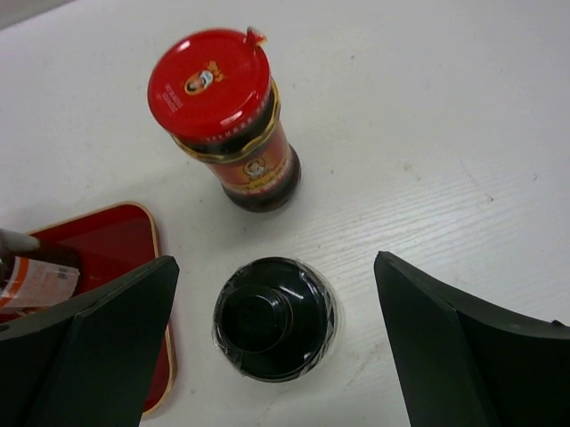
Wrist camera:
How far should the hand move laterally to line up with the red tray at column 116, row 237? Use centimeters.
My estimate is 14.6 centimeters to the left.

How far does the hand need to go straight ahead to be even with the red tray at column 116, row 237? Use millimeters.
105 millimeters.

